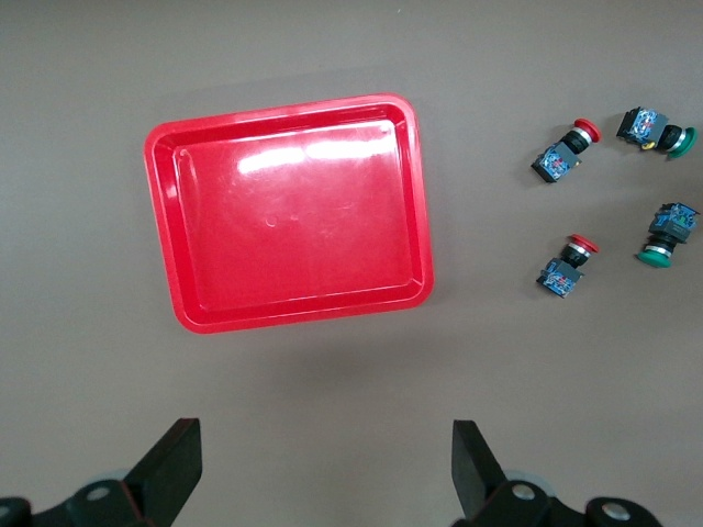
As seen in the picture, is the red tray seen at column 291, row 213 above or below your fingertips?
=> The red tray seen at column 291, row 213 appears above the fingertips in the picture.
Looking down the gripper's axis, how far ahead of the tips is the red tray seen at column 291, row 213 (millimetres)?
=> Close to 393mm.
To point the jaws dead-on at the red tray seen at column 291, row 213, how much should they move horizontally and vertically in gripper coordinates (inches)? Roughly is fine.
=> It's 3in left and 4in up in the gripper's frame.
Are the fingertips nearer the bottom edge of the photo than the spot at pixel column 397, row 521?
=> No.
